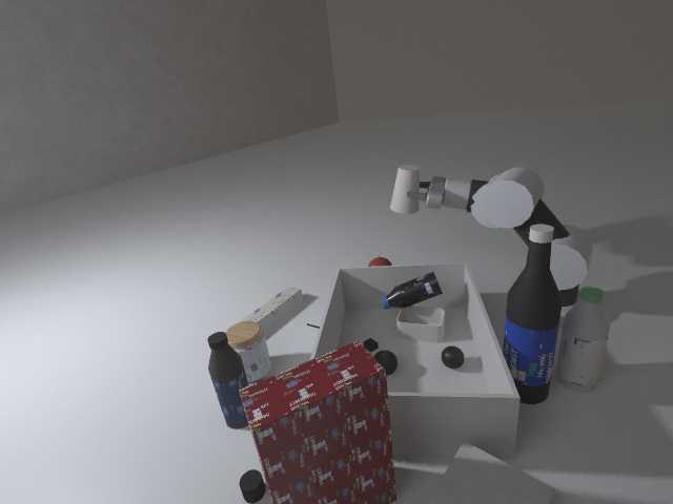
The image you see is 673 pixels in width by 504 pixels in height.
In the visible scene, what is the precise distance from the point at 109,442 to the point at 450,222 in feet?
3.96

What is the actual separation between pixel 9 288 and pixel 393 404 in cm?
149.6

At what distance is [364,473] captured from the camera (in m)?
0.46

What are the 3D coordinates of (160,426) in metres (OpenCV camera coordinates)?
(-0.318, 0.316, 0.672)

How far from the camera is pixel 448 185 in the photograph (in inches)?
34.77

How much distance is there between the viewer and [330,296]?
2.565ft

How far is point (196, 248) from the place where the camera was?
1.48 metres

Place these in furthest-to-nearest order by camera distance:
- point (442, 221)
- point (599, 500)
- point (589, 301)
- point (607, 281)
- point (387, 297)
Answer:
point (442, 221), point (607, 281), point (387, 297), point (589, 301), point (599, 500)

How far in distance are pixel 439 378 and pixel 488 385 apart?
3.37 inches

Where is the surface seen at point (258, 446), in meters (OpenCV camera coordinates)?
(-0.077, 0.193, 0.368)

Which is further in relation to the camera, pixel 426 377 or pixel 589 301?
pixel 426 377

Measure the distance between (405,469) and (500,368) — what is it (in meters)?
0.21

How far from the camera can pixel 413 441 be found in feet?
1.81

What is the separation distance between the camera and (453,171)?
6.877 ft

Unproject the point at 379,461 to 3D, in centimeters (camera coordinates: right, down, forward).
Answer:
(5.3, 26.0, 46.1)

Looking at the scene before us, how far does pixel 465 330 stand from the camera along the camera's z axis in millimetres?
812

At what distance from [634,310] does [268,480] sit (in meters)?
0.84

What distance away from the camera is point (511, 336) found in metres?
0.59

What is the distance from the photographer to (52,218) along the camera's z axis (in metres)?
2.22

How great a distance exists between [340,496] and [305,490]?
5.6 cm

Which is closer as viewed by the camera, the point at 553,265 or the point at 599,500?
the point at 599,500

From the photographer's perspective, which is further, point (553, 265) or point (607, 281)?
point (607, 281)

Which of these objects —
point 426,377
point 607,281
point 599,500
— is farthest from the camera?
point 607,281
